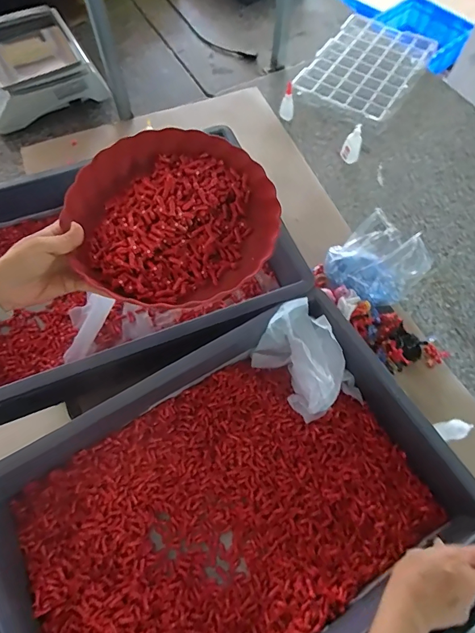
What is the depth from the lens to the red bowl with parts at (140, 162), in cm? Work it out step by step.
Edge pixels: (59, 218), (281, 218)
True size parallel to the image plane ≈ 27.5 cm
Size in the image = 281 - 59 = 222 px
Focal length ≈ 380 px
Depth = focal length × true size / size in the image = 380 × 27.5 / 222 = 47.1 cm
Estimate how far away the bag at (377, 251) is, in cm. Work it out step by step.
Edge pixels: (420, 233), (362, 299)
True size parallel to the image plane ≈ 17.2 cm
Size in the image = √((420 - 362)² + (299 - 233)²) = 88 px
Depth = focal length × true size / size in the image = 380 × 17.2 / 88 = 74.3 cm
